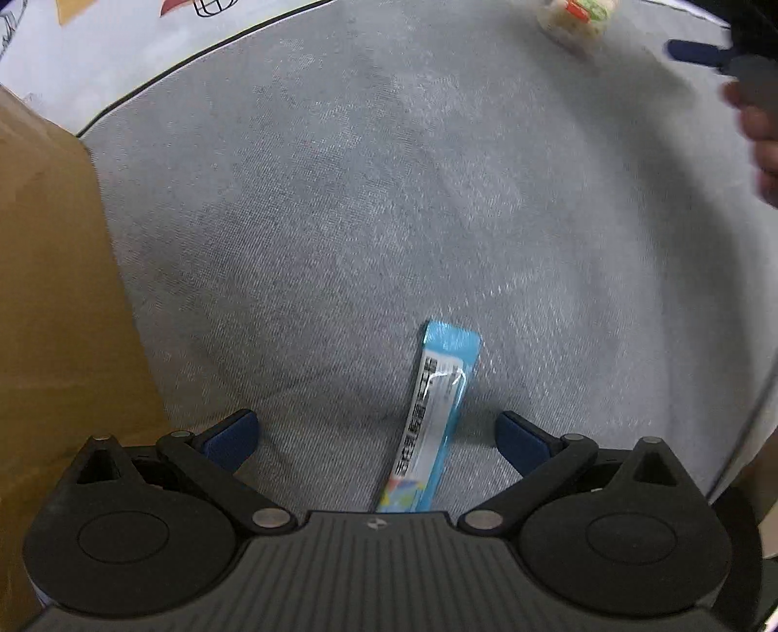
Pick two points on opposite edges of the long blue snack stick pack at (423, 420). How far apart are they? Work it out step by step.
Physical span ~ 2.0 cm
Opposite edges: (406, 416), (454, 429)
Apparent span = sqrt((454 - 406)**2 + (429 - 416)**2) = 50 px
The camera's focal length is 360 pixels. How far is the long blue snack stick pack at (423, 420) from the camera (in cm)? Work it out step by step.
Depth = focal length * physical span / apparent span = 360 * 2.0 / 50 = 14.4 cm
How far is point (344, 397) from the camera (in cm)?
13.6
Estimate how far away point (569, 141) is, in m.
0.146
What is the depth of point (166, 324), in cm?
13.8
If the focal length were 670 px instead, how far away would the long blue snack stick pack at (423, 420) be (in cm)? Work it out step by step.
Depth = focal length * physical span / apparent span = 670 * 2.0 / 50 = 26.8 cm
